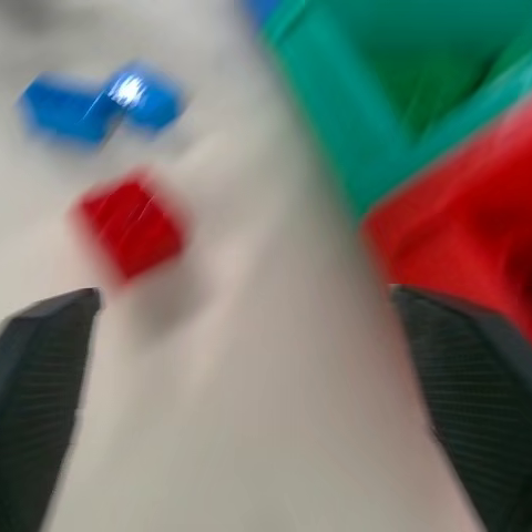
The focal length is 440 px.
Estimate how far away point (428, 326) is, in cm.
8.6
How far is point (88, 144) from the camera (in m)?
0.191
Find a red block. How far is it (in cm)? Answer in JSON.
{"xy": [126, 216], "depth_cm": 15.4}
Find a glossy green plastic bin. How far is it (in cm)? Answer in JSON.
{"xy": [348, 52], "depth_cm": 17.5}
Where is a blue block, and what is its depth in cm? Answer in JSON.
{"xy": [149, 99], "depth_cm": 19.2}
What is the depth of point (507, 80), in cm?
12.3
